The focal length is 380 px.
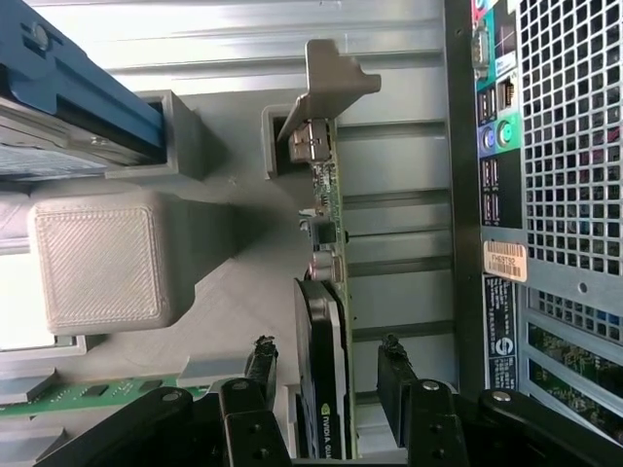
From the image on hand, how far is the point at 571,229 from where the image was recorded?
0.145m

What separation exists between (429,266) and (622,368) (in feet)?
0.337

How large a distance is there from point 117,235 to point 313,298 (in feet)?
0.292

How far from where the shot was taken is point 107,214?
7.5cm

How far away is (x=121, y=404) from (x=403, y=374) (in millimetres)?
148

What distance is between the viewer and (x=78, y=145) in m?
0.129

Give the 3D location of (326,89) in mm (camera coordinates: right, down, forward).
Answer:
(4, -37, 95)

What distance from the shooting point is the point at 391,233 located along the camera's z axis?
0.226 m

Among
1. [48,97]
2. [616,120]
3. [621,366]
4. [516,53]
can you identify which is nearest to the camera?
[48,97]

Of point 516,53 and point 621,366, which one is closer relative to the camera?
point 621,366

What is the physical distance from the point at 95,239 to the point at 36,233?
1.2cm

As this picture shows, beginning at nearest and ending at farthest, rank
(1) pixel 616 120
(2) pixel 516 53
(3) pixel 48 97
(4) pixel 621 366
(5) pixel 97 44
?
(3) pixel 48 97 < (1) pixel 616 120 < (4) pixel 621 366 < (2) pixel 516 53 < (5) pixel 97 44

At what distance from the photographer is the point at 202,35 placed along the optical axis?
212 mm

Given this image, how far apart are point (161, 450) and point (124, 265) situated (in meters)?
0.044

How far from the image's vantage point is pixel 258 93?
21.1 centimetres

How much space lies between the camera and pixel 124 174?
6.75 inches

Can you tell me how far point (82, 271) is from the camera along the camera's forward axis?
75 millimetres

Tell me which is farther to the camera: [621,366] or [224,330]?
[224,330]

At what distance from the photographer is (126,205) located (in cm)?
7.5

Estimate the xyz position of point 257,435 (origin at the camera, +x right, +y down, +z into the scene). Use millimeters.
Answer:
(-11, 42, 80)

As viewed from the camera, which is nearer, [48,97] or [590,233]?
[48,97]

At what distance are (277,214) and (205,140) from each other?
5.7 cm

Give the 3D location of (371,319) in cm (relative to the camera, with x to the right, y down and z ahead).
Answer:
(3.6, 4.9, 22.9)
